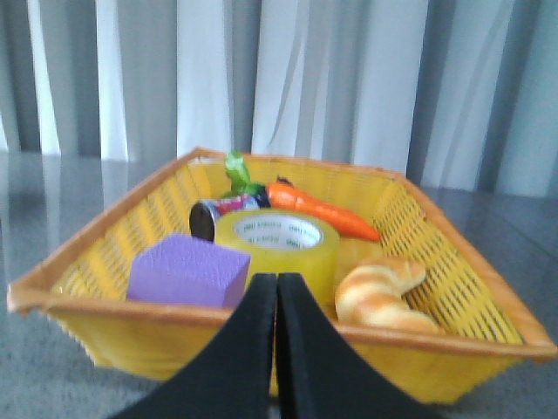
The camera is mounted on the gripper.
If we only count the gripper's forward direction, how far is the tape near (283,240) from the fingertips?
Estimated 275 mm.

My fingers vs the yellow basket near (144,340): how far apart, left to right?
79 mm to the left to line up with the yellow basket near (144,340).

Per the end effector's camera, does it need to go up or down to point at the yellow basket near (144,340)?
Go down.

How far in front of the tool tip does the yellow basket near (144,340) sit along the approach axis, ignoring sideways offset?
Around 106 mm to go.

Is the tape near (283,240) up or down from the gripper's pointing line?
In the gripper's frame, pointing straight at the tape near (283,240) requires the gripper to move down.

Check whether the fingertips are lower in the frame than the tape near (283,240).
Yes.

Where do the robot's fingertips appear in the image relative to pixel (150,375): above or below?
In the image, the robot's fingertips are above pixel (150,375).

